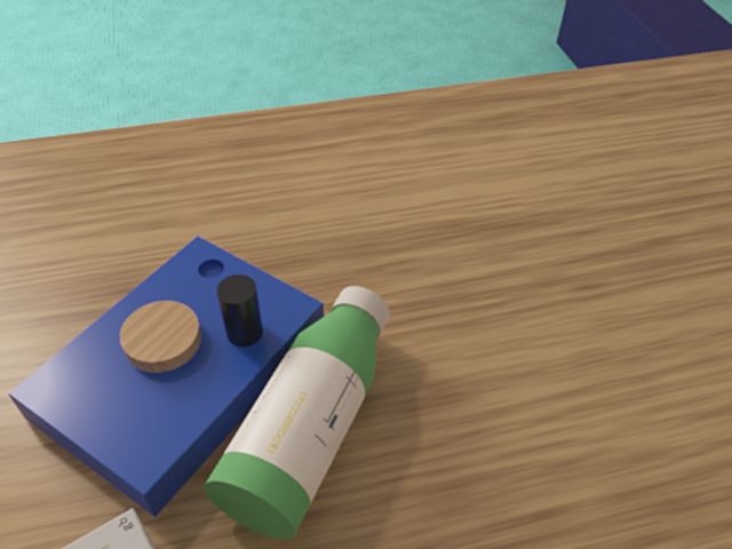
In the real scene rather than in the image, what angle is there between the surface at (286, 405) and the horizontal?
5 degrees
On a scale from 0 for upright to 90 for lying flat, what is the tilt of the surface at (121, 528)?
90 degrees
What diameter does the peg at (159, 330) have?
1.6 in
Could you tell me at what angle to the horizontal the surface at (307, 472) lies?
57 degrees
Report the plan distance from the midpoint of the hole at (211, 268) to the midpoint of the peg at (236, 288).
2.1 in
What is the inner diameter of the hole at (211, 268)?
0.6 in
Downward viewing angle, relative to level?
48 degrees
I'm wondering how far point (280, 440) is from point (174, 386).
2.9 in
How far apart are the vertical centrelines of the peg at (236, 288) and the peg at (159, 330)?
1.7 in
